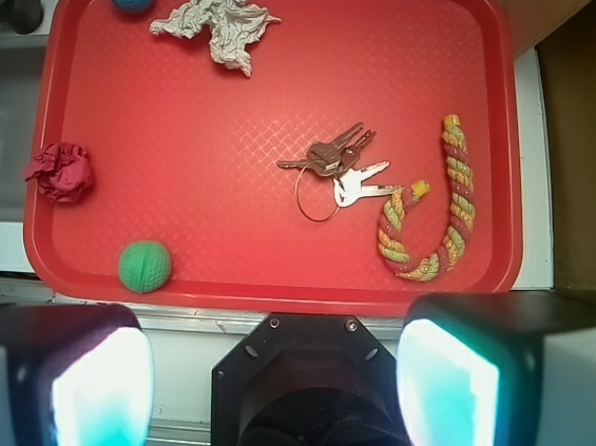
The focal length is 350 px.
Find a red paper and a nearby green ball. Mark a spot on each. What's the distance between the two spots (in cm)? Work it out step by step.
Red paper: pixel (59, 173), depth ~ 27.2 cm
Nearby green ball: pixel (142, 266), depth ~ 26.5 cm
Difference across the image ~ 10.1 cm
Depth difference = 27.2 - 26.5 = 0.7 cm
Total distance = sqrt(difference across the image**2 + depth difference**2) = sqrt(10.1**2 + 0.7**2) = 10.1 cm
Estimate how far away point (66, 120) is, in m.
0.308
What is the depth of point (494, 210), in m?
0.285
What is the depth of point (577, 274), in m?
0.264
